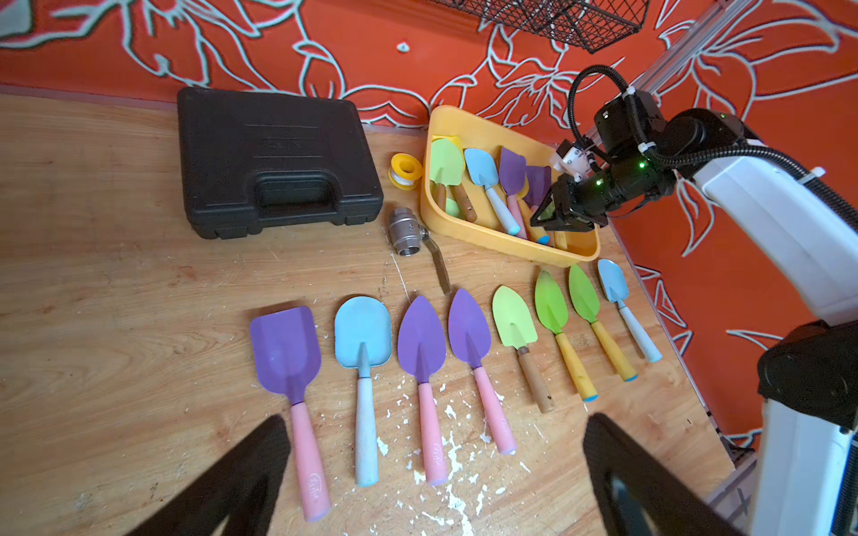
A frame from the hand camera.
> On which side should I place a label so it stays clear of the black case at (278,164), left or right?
right
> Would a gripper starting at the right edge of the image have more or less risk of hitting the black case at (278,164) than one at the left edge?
less
